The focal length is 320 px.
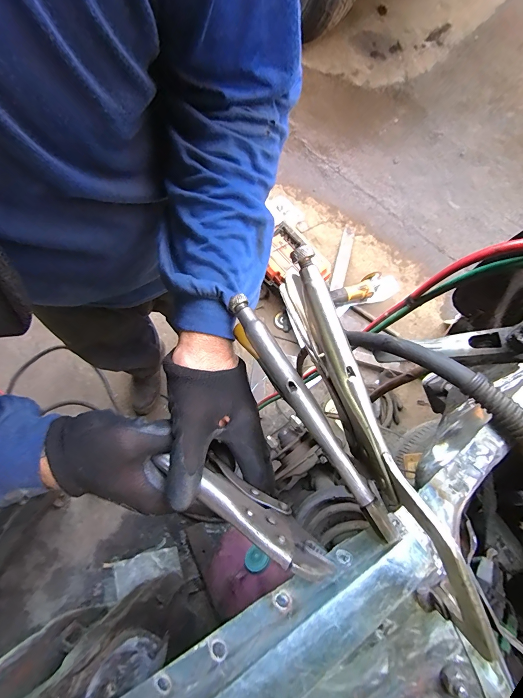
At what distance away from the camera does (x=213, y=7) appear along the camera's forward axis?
0.201 meters

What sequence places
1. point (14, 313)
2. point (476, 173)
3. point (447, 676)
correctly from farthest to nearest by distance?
point (476, 173), point (14, 313), point (447, 676)

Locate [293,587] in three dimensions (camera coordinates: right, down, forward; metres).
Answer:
(0.024, 0.178, 0.243)

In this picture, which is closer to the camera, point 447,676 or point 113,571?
point 447,676

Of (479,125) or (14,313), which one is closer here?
(14,313)

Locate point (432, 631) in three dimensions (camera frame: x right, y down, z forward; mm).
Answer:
(124, 205, 236)

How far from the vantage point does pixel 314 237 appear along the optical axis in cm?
142.5

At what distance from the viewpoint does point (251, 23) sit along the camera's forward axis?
0.221 meters

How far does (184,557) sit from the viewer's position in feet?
3.841

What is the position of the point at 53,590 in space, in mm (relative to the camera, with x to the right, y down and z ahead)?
(-764, 886, 1191)

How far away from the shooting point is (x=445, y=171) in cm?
155.1

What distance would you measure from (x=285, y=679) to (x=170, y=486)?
143mm

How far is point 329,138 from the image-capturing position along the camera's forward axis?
165.0 centimetres

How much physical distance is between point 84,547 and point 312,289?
1.445m

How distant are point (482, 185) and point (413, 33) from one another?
972 millimetres

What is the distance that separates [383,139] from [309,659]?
76.94 inches

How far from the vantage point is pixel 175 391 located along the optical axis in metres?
0.263

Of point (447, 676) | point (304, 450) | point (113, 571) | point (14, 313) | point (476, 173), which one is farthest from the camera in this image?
point (476, 173)

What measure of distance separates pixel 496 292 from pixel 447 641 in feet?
1.472

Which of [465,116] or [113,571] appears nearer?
[113,571]

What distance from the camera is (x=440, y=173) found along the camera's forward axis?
1.543 m

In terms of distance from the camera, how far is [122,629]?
1.357ft

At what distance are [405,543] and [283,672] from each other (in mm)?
117
